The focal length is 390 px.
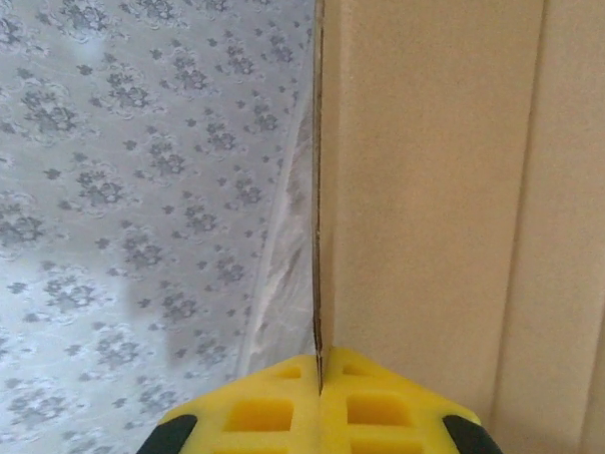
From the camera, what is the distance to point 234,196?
22.12 inches

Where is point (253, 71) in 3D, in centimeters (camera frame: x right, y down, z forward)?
(-7.1, -22.8, 57.7)

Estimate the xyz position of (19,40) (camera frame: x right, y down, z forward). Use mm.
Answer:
(-271, -178, 380)

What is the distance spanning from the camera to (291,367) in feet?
0.272

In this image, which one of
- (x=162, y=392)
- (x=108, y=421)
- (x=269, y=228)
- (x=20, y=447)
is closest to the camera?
(x=20, y=447)

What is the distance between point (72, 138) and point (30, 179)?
2.31 inches

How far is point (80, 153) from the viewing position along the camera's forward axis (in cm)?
42.1

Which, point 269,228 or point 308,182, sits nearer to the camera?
point 308,182

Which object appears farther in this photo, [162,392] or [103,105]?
[162,392]

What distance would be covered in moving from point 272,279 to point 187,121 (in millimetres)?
236

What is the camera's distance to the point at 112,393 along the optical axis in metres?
0.452

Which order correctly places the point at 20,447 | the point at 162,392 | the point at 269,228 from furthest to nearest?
the point at 269,228
the point at 162,392
the point at 20,447

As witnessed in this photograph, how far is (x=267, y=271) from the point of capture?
1.830 ft

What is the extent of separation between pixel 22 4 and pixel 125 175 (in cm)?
18.3

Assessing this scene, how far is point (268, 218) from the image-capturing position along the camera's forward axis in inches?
23.51

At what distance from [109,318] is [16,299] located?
92mm

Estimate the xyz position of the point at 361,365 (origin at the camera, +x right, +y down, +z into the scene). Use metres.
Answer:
(0.012, 0.029, 0.082)

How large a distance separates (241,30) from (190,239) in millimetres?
304

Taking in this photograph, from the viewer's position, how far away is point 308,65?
0.638 metres

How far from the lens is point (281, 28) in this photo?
0.612 metres

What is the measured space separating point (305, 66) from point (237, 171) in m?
0.218

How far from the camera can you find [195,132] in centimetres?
51.4
